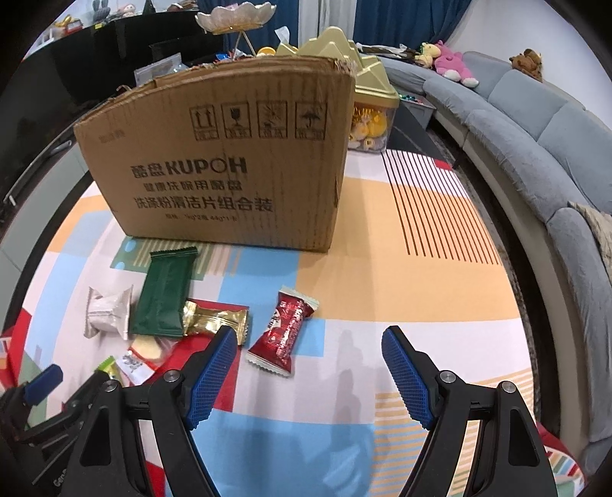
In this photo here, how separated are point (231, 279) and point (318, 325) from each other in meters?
0.085

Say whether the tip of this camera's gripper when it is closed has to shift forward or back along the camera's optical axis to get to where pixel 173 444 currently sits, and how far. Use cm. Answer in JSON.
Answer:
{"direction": "back", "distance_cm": 8.7}

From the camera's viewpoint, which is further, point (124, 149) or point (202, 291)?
point (202, 291)

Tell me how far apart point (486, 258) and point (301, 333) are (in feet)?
0.762

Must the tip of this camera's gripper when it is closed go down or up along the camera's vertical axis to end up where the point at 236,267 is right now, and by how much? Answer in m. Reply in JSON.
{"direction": "up", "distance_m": 0.033}

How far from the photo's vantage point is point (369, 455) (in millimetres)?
122

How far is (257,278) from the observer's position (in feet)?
0.659

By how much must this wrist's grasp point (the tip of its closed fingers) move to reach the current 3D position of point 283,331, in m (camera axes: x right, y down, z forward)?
(-0.019, 0.010, 0.027)

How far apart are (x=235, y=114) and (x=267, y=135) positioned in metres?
0.024

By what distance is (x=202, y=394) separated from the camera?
0.071 metres

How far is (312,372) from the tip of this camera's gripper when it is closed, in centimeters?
5.2

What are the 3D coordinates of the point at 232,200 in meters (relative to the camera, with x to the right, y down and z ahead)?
(-0.058, -0.048, 0.167)

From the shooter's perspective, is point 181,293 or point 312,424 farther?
point 181,293

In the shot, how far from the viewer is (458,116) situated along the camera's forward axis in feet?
2.911

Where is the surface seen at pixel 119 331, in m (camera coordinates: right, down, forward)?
(-0.163, 0.058, 0.147)

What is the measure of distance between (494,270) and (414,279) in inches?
4.76

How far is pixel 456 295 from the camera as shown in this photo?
0.197 metres

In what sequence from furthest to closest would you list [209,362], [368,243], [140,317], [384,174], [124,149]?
[384,174] → [368,243] → [140,317] → [124,149] → [209,362]

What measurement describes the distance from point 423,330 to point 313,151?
0.162 metres

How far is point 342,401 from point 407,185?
272 mm

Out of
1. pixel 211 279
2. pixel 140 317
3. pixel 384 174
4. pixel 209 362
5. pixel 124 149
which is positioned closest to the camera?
pixel 209 362

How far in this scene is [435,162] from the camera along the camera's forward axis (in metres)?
0.334

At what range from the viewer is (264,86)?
0.317ft

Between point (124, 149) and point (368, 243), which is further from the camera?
point (368, 243)

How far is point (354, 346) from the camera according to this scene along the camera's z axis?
0.170 m

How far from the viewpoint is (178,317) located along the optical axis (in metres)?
0.161

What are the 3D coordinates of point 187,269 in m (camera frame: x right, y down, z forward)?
(-0.109, 0.005, 0.191)
